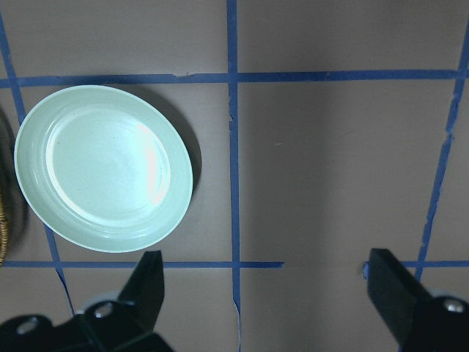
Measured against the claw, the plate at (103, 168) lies left.
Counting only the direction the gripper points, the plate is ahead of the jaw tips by 0.237m.
